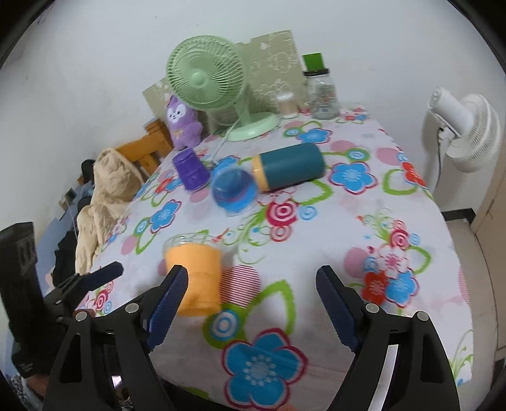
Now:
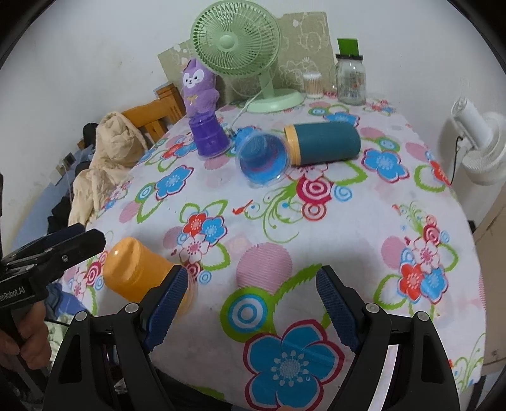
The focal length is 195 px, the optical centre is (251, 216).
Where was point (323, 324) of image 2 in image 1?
[286, 332]
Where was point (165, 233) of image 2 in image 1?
[159, 263]
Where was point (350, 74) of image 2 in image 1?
[319, 89]
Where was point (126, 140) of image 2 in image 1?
[122, 176]
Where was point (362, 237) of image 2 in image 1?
[324, 252]
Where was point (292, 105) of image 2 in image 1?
[268, 129]
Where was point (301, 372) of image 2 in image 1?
[269, 373]
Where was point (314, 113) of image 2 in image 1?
[288, 135]
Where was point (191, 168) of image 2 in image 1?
[179, 202]
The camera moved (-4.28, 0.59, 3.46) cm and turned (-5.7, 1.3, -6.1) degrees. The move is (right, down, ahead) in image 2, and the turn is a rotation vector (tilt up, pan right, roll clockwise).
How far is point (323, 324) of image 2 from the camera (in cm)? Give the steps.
Same point in image 1: (286, 332)
Lens distortion: too large to triangulate
Estimated depth ≈ 14.2 cm
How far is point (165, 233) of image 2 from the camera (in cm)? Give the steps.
Same point in image 1: (159, 263)
Lens distortion: too large to triangulate
Estimated depth ≈ 26.3 cm
